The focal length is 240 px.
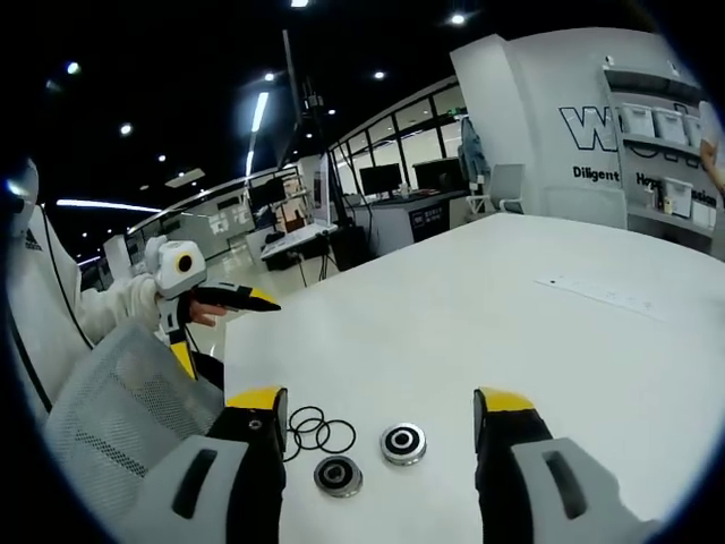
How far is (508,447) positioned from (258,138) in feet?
16.685

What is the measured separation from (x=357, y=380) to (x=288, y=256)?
3.982 m

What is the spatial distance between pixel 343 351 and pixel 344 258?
2.458 meters

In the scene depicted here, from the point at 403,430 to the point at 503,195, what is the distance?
2368mm

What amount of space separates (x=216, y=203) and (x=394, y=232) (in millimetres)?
4724

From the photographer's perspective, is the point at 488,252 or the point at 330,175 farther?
the point at 330,175

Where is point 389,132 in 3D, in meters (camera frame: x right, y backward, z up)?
(0.314, -4.201, 2.940)

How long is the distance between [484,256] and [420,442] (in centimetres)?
50.1

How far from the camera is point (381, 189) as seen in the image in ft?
8.993

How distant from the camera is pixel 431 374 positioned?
10.58 inches

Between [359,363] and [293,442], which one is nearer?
[293,442]

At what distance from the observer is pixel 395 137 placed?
4.139 meters

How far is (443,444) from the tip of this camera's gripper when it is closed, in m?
0.124

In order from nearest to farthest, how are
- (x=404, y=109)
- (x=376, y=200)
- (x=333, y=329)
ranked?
(x=333, y=329), (x=376, y=200), (x=404, y=109)

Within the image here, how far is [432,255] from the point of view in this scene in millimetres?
652

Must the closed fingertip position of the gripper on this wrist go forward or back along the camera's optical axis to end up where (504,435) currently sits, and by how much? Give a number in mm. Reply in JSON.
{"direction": "back", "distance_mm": 42}

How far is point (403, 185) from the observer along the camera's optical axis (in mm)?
2373

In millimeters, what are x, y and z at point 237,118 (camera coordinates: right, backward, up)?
(-2163, -2728, 2532)

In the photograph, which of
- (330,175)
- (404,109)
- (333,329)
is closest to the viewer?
(333,329)

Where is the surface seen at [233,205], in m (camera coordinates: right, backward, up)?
(-3.330, -4.852, 1.722)

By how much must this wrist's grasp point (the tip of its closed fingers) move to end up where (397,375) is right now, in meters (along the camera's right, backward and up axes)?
(0.025, -0.156, -0.060)

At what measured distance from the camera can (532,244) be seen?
569 millimetres

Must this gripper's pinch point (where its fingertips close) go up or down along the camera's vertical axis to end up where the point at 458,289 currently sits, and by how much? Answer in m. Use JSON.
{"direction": "up", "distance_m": 0.039}

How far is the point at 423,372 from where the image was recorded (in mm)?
275

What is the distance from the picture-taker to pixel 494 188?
2.075 meters

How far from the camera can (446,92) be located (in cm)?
280.6

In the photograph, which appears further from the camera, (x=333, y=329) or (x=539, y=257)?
(x=539, y=257)
